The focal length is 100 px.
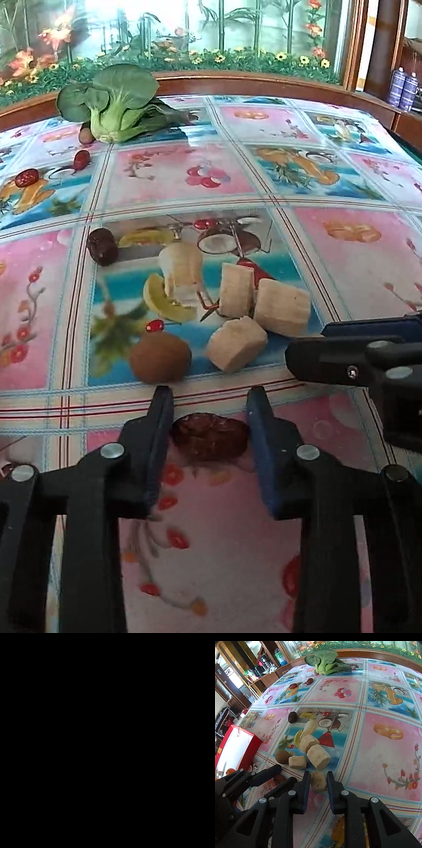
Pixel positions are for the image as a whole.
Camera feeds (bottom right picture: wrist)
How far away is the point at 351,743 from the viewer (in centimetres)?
13.8

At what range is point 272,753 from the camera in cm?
17.9

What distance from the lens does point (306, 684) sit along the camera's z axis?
0.280m

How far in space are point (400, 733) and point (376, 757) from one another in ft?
0.209

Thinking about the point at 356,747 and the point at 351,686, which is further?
the point at 351,686

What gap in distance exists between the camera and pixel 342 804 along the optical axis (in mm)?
67

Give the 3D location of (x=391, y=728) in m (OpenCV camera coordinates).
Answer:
(0.119, -0.028, 0.127)

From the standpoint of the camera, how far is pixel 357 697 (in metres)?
0.181

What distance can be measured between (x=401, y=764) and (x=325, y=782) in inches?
4.38

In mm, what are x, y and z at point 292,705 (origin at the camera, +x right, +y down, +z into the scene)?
(-66, -101, 235)

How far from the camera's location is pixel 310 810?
0.110 metres

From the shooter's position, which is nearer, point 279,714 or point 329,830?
point 329,830

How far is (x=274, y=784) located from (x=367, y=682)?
1.050ft

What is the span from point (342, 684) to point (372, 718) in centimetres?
14.0

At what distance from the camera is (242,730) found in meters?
0.239

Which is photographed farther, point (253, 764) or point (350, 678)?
point (350, 678)

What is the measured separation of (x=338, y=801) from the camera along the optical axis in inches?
2.75
